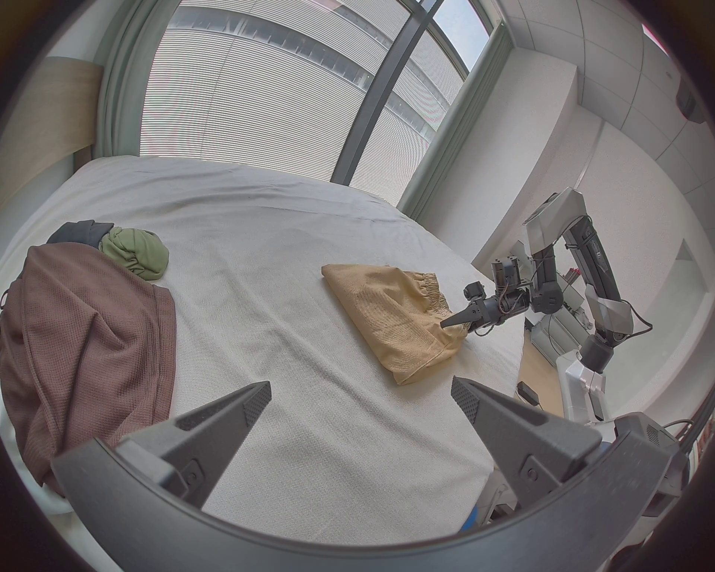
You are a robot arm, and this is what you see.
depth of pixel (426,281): 42 centimeters
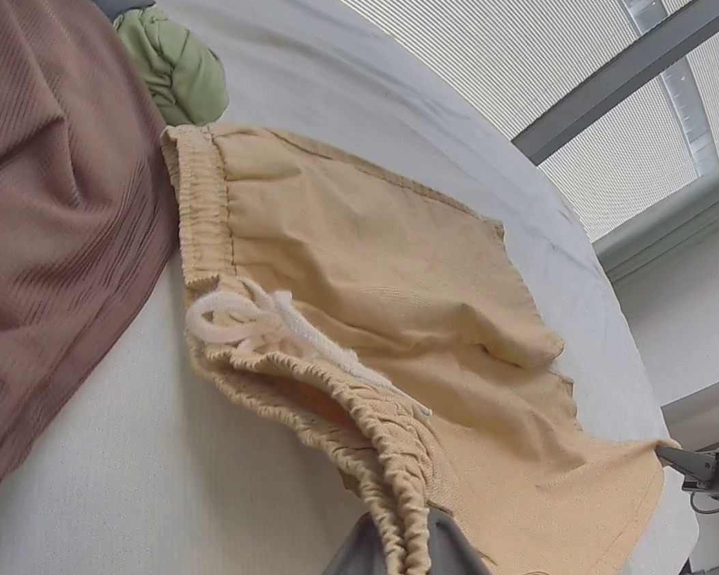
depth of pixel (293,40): 46 centimeters
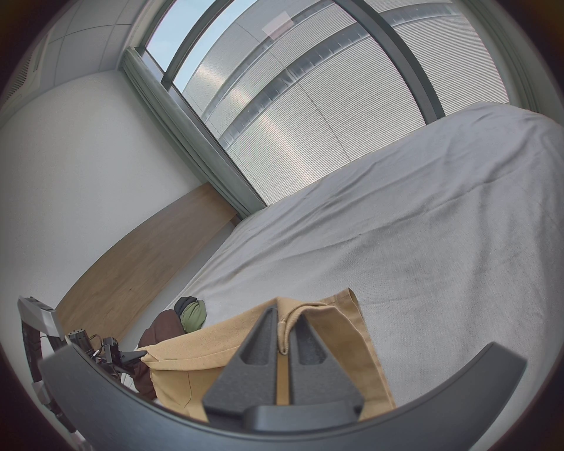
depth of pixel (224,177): 115 centimeters
